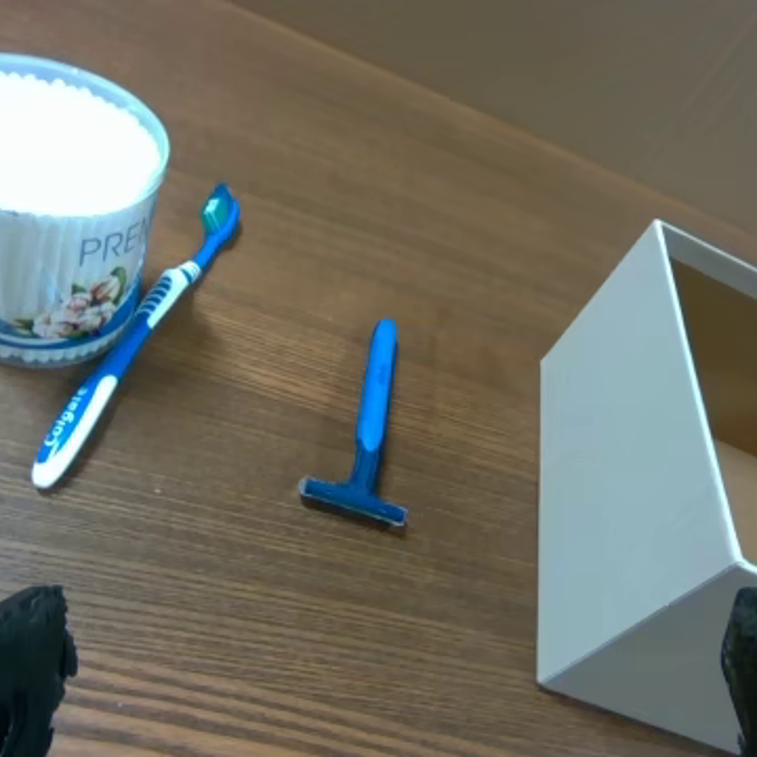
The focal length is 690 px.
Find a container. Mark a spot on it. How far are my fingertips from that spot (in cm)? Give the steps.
Where the fingertips would meet: at (393, 622), depth ≈ 9.5 cm
Container: at (17, 263), depth ≈ 21.7 cm
Ahead = object depth - fingertip depth = 21.7 - 9.5 = 12.2 cm
Right of the fingertips ≈ -12.1 cm
Down from the fingertips ≈ -7.1 cm
Straight-line distance = √(ahead² + right² + down²) = √(12.2² + (-12.1)² + (-7.1)²) = 18.6 cm
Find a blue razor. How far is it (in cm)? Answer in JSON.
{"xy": [350, 497], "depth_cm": 26.5}
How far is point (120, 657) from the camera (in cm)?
20.5
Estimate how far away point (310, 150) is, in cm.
43.4
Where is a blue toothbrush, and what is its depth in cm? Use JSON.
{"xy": [78, 417], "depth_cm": 24.1}
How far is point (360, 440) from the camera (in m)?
0.283
